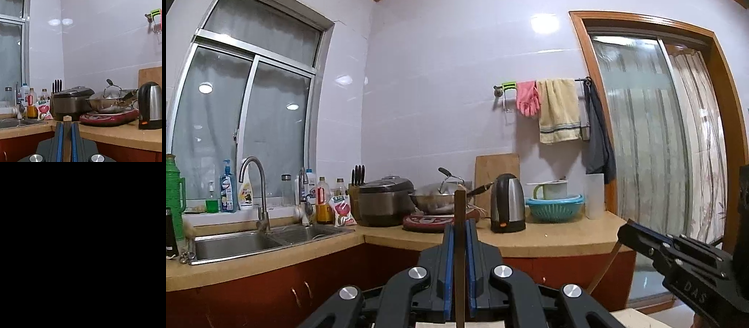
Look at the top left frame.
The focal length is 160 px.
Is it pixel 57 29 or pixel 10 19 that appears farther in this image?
pixel 57 29

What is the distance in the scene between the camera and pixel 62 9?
196.4 centimetres

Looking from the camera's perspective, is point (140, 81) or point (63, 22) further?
point (63, 22)

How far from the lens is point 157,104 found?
72.7cm

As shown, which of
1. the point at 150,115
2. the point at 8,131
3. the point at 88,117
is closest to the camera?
the point at 150,115

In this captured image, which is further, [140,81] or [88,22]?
[88,22]

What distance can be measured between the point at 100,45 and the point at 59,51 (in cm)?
58.5

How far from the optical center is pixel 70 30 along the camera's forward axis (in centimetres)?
182.3

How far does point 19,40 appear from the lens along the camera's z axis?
1761 millimetres

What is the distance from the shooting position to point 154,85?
2.474 ft

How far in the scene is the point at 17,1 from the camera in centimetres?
178.7

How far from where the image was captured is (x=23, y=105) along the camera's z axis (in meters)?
1.376

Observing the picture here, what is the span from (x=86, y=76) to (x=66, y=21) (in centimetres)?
77.0

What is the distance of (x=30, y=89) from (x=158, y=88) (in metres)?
1.073

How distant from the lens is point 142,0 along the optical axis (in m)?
1.155

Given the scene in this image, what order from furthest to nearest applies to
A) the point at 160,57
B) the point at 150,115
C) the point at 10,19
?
1. the point at 10,19
2. the point at 160,57
3. the point at 150,115

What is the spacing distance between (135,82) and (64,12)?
4.161 ft

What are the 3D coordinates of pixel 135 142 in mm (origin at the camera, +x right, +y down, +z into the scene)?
(224, 244, 600)

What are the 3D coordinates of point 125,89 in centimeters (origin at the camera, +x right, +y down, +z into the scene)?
(36.3, 6.5, 129.7)

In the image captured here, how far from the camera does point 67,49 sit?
6.127 ft

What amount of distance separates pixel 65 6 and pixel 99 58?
907 mm

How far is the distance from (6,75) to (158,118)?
1.494 meters

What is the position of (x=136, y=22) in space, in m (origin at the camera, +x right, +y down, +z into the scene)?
(0.458, -0.475, 1.218)
